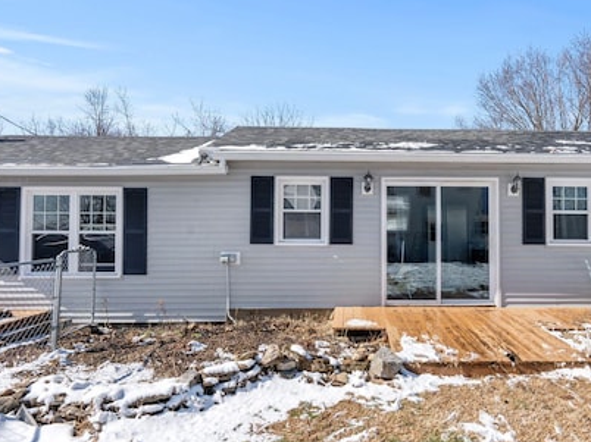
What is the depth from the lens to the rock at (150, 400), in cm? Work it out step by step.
Edge pixels: (128, 403), (172, 396)
Actual size across the view ~ 36.4 cm
Size in pixels = sqrt((172 - 128)**2 + (403 - 396)**2) = 45 px
Focal length ~ 410 px
Distance = focal length * actual size / size in pixels = 410 * 36.4 / 45 = 331.6 cm
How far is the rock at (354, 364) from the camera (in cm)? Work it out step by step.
Edge pixels: (341, 365), (368, 363)
Actual size across the view ~ 28.6 cm
Size in pixels = sqrt((368 - 341)**2 + (365 - 363)**2) = 27 px
Distance = focal length * actual size / size in pixels = 410 * 28.6 / 27 = 434.3 cm
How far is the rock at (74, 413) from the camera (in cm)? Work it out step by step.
Edge pixels: (55, 412), (89, 412)
Actual size across the view ~ 27.0 cm
Size in pixels = 89 - 55 = 34 px
Distance = focal length * actual size / size in pixels = 410 * 27.0 / 34 = 325.6 cm
